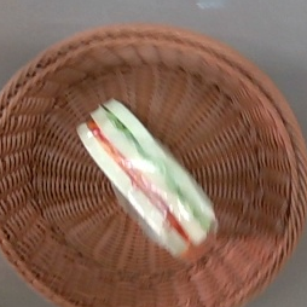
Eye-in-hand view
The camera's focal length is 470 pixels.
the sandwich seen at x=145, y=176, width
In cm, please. Roughly 5.5 cm
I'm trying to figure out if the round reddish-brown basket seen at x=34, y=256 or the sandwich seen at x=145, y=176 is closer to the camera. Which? The sandwich
